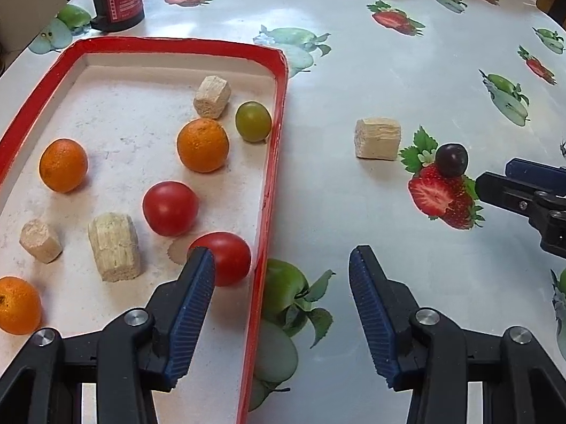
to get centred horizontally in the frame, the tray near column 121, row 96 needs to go right.
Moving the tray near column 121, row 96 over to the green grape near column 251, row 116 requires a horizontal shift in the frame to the right.
